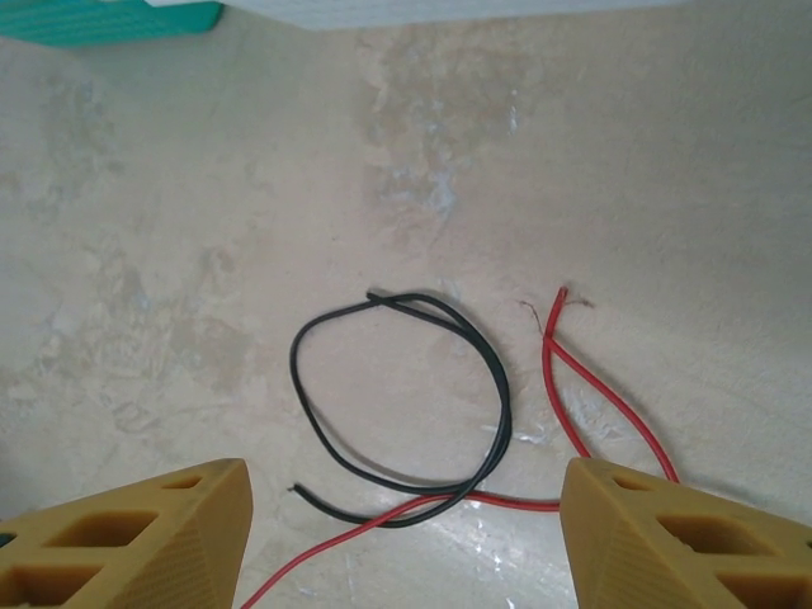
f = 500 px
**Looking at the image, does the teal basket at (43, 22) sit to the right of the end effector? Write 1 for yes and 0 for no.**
0

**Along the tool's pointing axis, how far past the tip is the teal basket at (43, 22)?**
about 11.7 inches

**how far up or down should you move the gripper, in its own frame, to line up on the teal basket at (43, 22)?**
3.5 inches up

